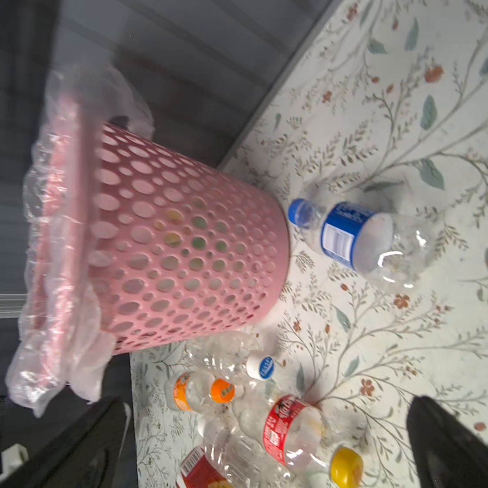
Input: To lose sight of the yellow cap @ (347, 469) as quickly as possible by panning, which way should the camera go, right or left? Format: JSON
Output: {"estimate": "left"}
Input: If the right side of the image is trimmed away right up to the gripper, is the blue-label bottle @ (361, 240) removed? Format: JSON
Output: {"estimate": "yes"}
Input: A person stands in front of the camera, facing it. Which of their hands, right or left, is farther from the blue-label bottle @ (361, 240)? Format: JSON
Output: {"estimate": "right"}
